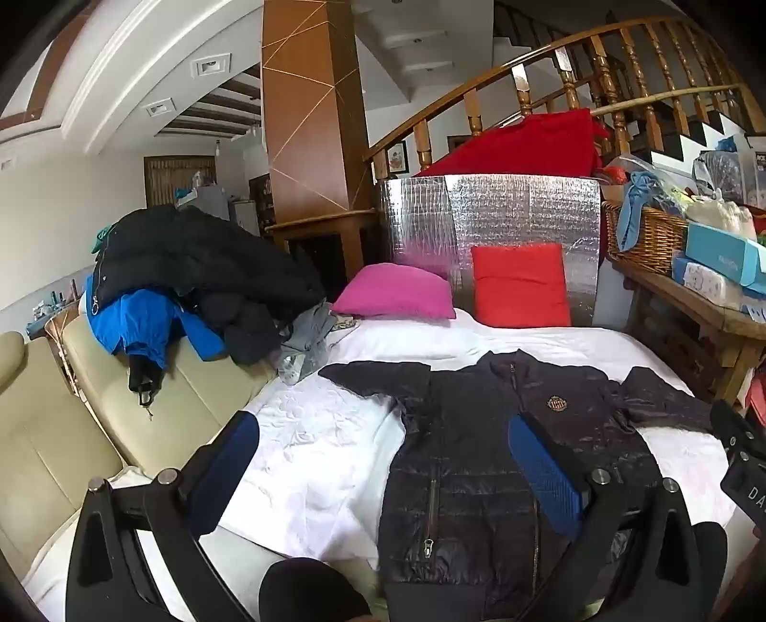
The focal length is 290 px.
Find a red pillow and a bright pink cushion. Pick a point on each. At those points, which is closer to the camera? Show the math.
Red pillow: at (520, 283), depth ≈ 107.9 cm
Bright pink cushion: at (381, 288), depth ≈ 96.2 cm
Comparison: 96.2 < 107.9
Closer to the camera: bright pink cushion
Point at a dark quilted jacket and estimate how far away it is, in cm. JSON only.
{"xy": [456, 534], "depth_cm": 34.2}
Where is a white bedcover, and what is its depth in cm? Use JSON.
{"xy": [309, 493], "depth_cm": 46.1}
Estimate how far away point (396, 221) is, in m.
1.274
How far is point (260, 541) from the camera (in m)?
0.378
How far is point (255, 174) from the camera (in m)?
4.496
